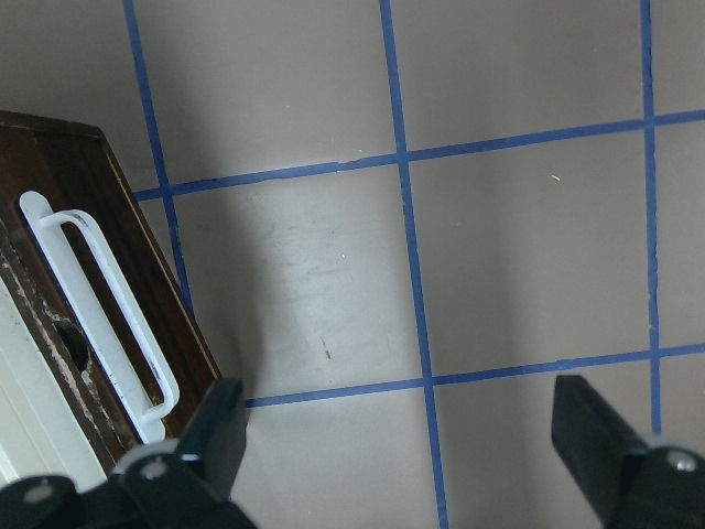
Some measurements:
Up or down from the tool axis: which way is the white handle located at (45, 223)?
It's up in the gripper's frame.
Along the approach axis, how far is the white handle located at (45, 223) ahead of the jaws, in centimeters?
About 20.2 centimeters along the axis.
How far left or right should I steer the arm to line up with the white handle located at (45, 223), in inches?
Something like 9.3 inches to the left.
